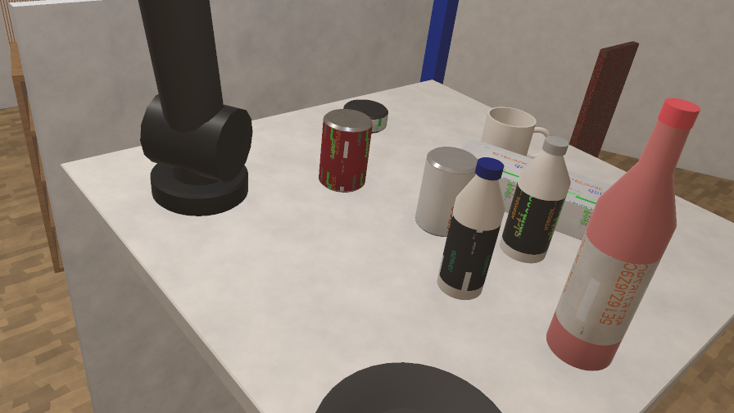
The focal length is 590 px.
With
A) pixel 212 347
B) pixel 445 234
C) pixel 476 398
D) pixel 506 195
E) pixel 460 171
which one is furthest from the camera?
pixel 506 195

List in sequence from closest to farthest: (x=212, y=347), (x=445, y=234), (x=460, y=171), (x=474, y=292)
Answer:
(x=212, y=347)
(x=474, y=292)
(x=460, y=171)
(x=445, y=234)

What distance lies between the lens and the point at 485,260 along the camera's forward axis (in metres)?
0.704

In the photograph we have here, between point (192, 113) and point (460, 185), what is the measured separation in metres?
0.360

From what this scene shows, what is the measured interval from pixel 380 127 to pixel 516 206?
38.6 cm

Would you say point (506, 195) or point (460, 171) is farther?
point (506, 195)

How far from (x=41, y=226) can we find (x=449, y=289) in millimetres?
2011

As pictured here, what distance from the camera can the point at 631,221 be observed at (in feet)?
1.830

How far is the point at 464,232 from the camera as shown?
2.242 feet

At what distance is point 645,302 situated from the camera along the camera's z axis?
0.768m

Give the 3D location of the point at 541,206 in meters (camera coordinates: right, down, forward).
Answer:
(0.225, -0.001, 0.762)

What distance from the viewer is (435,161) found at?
0.794 meters

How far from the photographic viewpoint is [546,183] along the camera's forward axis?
0.748 metres

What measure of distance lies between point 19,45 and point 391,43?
0.732 m

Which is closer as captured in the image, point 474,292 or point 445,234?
point 474,292

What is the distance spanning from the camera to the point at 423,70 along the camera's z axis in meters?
2.189

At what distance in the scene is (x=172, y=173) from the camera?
82.9 centimetres

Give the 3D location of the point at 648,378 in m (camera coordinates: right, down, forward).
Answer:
(0.312, 0.190, 0.656)

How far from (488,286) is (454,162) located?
0.171m

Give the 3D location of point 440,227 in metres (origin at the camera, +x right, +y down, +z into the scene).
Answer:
(0.103, 0.029, 0.829)

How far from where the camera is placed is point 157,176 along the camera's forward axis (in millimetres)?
825

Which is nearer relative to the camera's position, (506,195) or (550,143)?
(550,143)

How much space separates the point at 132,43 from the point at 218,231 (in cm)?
35.7
